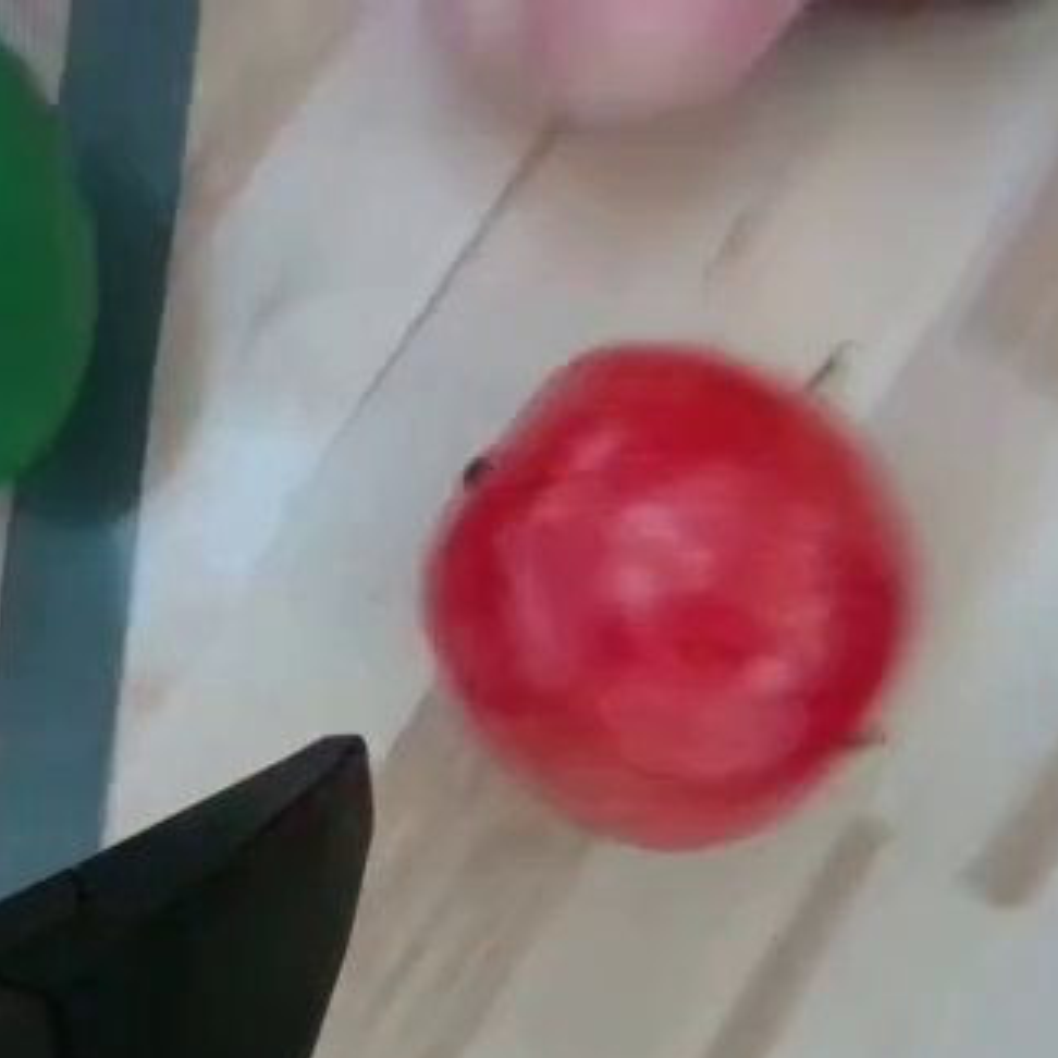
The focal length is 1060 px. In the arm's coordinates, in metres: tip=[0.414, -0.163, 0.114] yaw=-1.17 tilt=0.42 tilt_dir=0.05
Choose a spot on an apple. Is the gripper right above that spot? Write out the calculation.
Apple: at (664, 595)
Where the gripper would land: (666, 747)
Offset right in the picture ≈ -0.001 m
Offset up in the picture ≈ 0.021 m
Picture right, in the arm's axes = (cos(yaw), sin(yaw)) = (cos(-1.17), sin(-1.17)) = (0.390, -0.921)
Picture up, in the arm's axes = (-sin(yaw), cos(yaw)) = (0.921, 0.390)
Move = offset right · picture right + offset up · picture up = -0.001 · (0.390, -0.921) + 0.021 · (0.921, 0.390) = (0.019, 0.009) m
New position = tip + move = (0.414, -0.163) + (0.019, 0.009) = (0.433, -0.154) m
Distance to move = √(0.019² + 0.009²) = 0.021 m
Lined up (within 0.02 m)? 0.021 ≥ 0.02, so no
